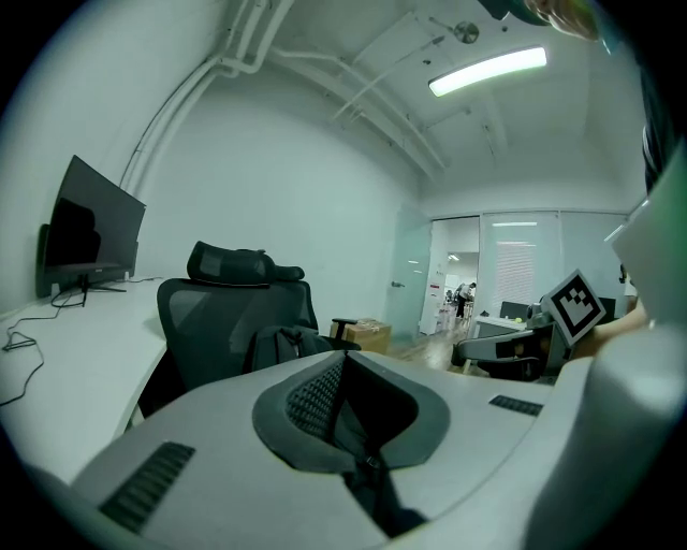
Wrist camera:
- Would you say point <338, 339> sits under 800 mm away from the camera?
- nope
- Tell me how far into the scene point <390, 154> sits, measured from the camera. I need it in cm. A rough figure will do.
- Maybe 268 cm.
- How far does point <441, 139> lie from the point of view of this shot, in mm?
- It's about 2363 mm away.
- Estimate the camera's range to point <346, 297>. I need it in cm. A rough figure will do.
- That's 217 cm.
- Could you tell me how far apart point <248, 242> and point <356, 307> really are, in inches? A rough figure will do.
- That's roughly 64 in.
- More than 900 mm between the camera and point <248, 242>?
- yep
